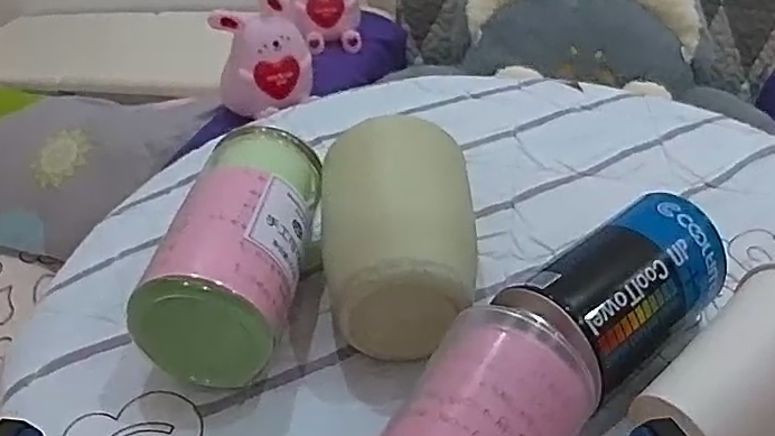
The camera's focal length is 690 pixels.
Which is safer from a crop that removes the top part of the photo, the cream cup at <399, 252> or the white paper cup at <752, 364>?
the white paper cup

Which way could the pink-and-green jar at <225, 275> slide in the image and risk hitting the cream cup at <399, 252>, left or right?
right

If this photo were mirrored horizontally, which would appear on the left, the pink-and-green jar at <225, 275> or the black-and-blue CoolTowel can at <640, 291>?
the black-and-blue CoolTowel can

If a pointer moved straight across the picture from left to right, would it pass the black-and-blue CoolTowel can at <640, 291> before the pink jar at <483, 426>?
no

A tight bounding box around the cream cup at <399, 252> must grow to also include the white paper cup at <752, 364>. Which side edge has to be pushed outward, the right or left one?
right

